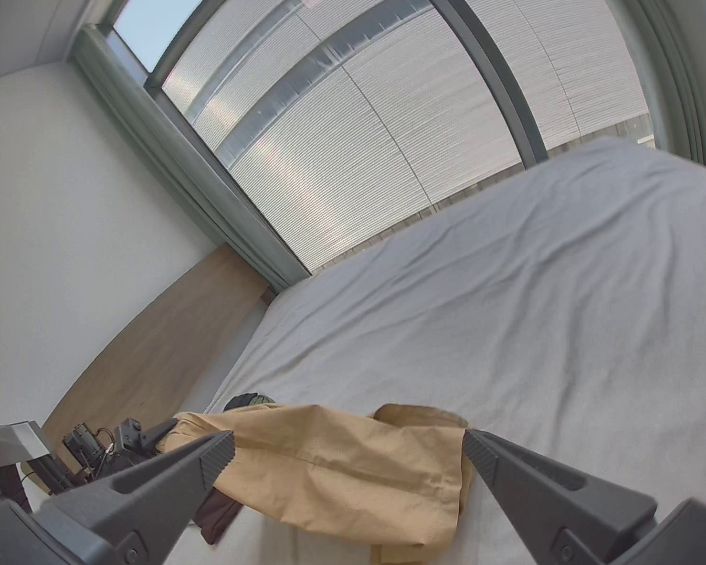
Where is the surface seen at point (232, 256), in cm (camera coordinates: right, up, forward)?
(-73.2, 17.1, 141.5)

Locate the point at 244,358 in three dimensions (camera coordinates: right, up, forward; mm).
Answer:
(-500, -341, 1039)

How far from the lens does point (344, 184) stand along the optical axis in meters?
1.262

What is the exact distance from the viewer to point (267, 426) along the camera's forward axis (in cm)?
31.0

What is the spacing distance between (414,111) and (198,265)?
1.327m

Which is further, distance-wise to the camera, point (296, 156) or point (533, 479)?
point (296, 156)

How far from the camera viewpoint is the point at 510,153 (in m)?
1.016

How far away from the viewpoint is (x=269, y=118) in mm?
1142

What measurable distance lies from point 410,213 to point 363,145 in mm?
417

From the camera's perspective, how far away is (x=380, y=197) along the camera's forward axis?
1263mm

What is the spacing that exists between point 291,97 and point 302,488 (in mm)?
1476

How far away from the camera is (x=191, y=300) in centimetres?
108.9

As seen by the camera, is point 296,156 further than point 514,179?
Yes

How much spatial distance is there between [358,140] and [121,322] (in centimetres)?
137.7

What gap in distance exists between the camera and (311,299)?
1128 mm

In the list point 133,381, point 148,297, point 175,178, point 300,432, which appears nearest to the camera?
point 300,432

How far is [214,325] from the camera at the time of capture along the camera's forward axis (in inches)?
44.34

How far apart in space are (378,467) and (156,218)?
1583 mm

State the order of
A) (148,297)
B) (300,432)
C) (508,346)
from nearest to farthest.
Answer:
(300,432) → (508,346) → (148,297)

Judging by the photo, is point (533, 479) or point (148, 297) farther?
point (148, 297)

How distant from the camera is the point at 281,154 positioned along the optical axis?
4.045 feet

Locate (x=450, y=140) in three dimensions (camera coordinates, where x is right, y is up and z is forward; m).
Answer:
(0.458, 0.681, 1.052)

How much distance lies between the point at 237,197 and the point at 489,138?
4.343 ft
